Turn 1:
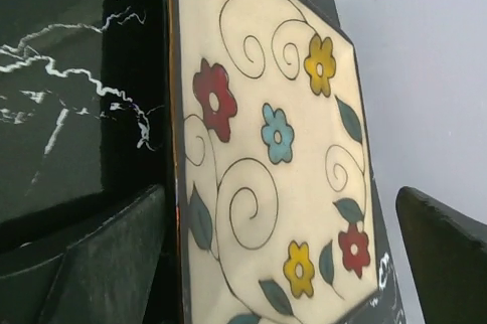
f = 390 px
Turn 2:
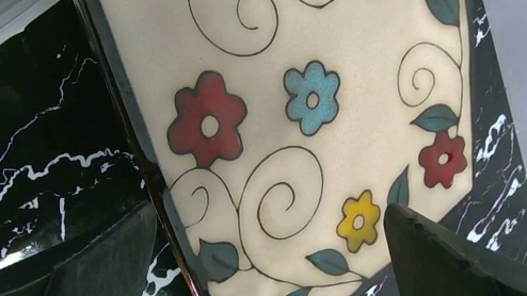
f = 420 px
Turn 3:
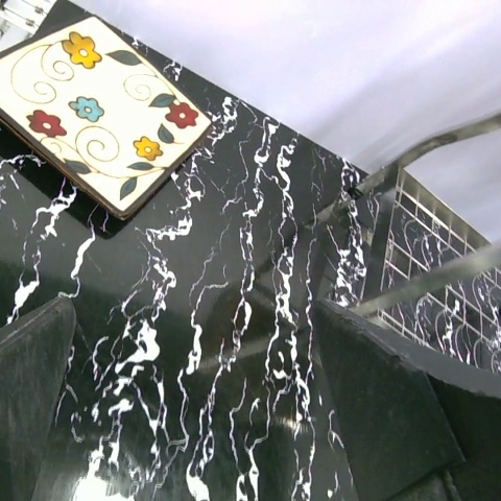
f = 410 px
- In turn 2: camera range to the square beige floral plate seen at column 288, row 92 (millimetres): 190
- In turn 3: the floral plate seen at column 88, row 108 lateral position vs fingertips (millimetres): left 129
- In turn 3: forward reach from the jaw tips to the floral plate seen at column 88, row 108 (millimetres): 341
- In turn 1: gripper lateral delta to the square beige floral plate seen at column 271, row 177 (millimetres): left 10
